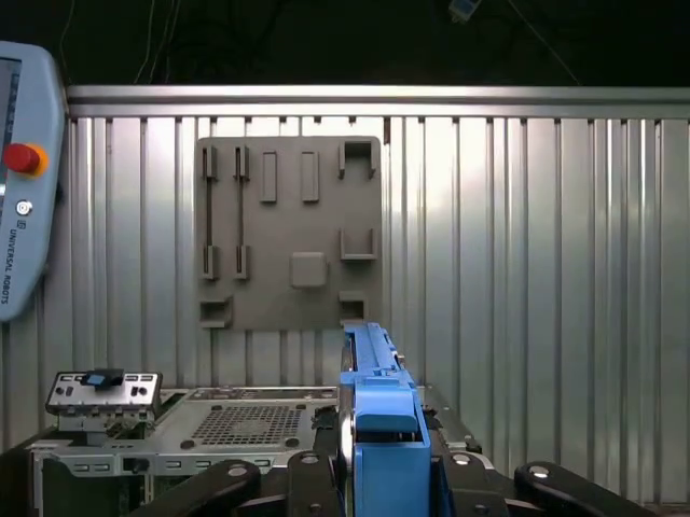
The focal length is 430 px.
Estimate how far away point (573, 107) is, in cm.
48.9
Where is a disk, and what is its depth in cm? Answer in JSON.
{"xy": [377, 414], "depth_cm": 11.8}
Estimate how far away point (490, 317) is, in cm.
49.0
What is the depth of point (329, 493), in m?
0.090
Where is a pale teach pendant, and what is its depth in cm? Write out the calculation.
Location: (22, 183)
Edge pixels: (33, 45), (33, 292)
Size in the image = 292 − 45 = 247 px
Actual size ≈ 26.0 cm
Depth = focal length × actual size / size in the image = 430 × 26.0 / 247 = 45.3 cm
